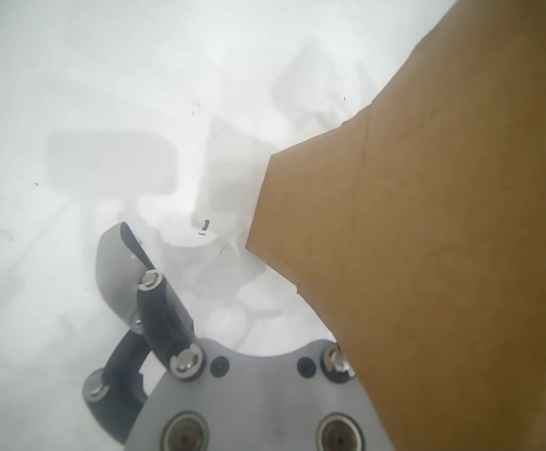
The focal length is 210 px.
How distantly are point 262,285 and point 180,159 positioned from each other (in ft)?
0.39

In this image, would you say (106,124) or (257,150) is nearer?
(106,124)

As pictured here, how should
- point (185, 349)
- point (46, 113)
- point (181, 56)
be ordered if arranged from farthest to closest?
point (181, 56) → point (46, 113) → point (185, 349)

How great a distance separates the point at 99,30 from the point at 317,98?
16.0 centimetres

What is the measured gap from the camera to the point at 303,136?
0.17 meters

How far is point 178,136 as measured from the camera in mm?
137

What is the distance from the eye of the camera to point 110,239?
0.09m

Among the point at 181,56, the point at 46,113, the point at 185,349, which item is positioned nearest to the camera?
the point at 185,349

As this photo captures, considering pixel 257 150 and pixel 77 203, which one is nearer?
pixel 77 203

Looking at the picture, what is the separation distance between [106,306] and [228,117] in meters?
0.16

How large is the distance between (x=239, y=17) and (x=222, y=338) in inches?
9.87

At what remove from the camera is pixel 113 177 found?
12.6 centimetres

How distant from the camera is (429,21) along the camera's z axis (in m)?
0.22

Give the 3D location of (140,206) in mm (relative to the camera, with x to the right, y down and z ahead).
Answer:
(-83, -13, 134)

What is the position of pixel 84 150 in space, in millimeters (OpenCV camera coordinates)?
(-110, -46, 117)

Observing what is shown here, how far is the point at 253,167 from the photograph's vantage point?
0.16 m

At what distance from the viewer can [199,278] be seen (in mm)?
157

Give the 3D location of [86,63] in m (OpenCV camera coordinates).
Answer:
(-0.107, -0.096, 0.110)

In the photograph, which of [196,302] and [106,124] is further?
[196,302]

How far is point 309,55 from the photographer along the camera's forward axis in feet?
0.54

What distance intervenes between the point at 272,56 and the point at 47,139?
161 mm

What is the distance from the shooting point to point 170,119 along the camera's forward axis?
0.13 m

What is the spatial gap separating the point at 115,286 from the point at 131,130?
102 millimetres
